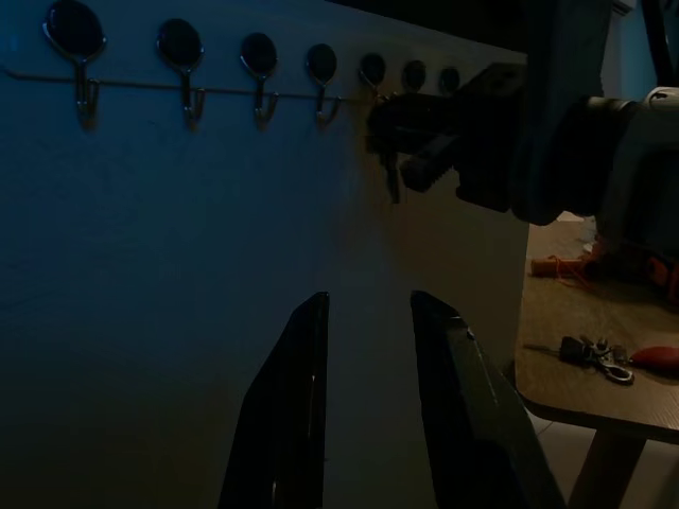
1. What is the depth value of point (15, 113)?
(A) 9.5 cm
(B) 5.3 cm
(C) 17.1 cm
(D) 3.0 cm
C
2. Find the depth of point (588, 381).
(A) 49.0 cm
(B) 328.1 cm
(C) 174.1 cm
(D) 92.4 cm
A
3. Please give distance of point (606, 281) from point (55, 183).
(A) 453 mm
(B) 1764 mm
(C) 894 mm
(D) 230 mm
C
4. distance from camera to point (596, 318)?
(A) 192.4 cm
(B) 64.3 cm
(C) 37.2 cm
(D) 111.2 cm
B
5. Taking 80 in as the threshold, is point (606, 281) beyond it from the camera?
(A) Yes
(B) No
B
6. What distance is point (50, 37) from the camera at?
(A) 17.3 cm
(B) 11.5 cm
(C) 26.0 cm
A
